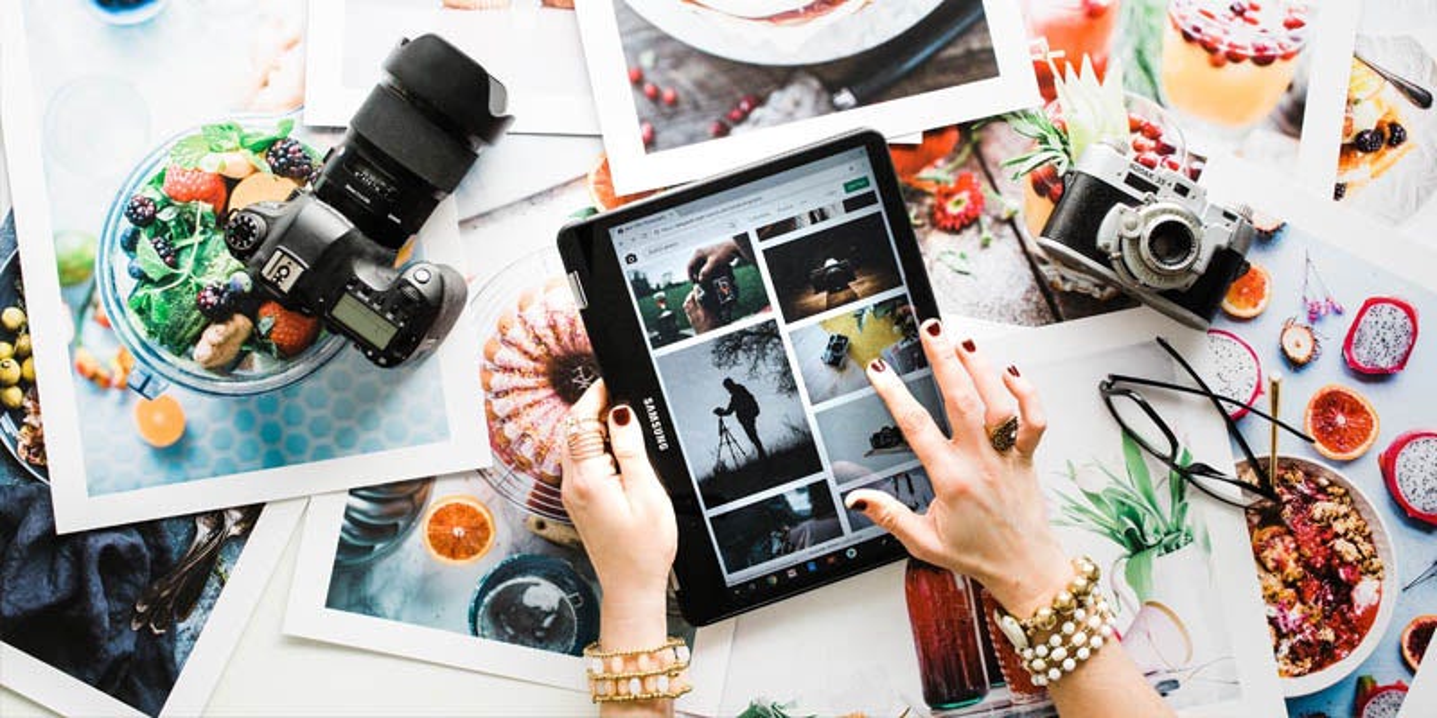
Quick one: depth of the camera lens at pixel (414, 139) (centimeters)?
Around 88.5 cm.
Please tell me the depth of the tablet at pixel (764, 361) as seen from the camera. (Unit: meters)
0.914 m or so.
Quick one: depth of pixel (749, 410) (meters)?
It's roughly 0.915 m from the lens.
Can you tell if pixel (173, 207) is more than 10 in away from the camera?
Yep.
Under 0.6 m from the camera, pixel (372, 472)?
Nope.
